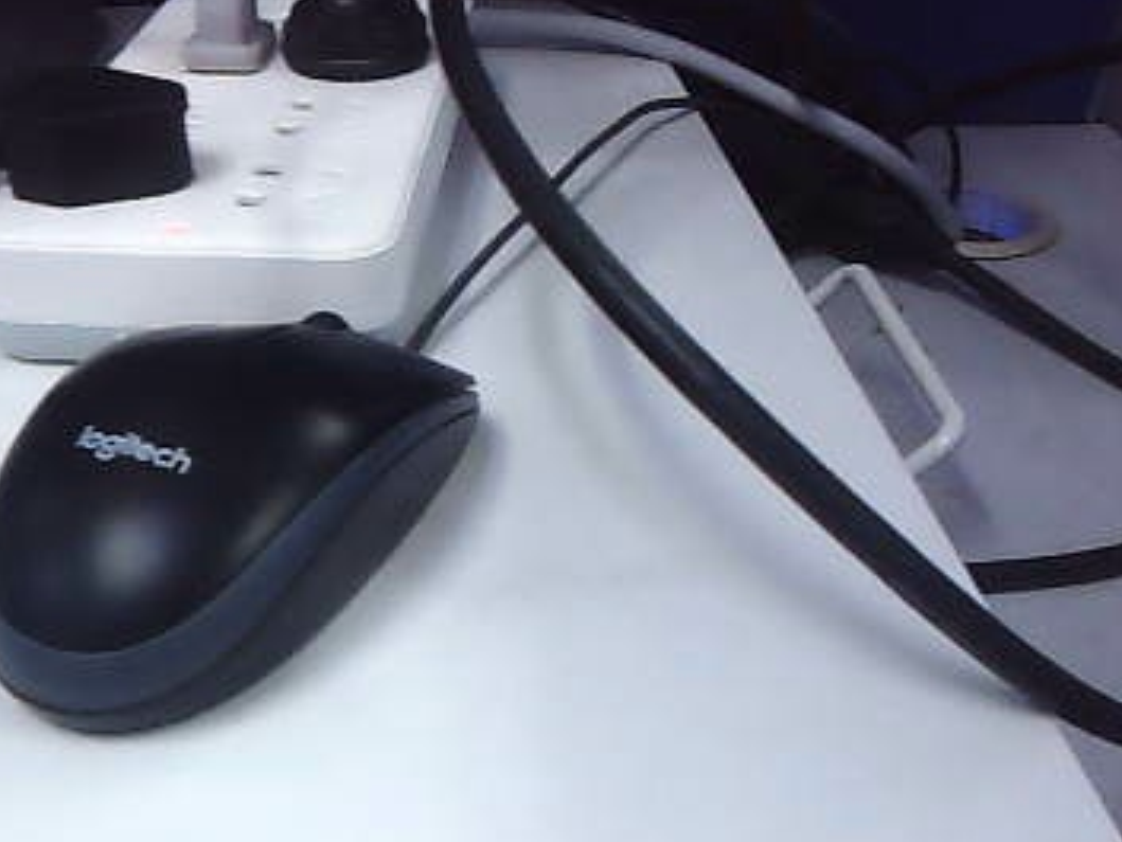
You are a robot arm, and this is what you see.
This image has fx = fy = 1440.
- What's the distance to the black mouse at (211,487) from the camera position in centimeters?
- Estimated at 22.0 centimetres.
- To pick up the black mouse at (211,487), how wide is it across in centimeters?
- 6.0 centimetres
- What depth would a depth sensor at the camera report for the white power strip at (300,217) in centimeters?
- It's 30.0 centimetres away.
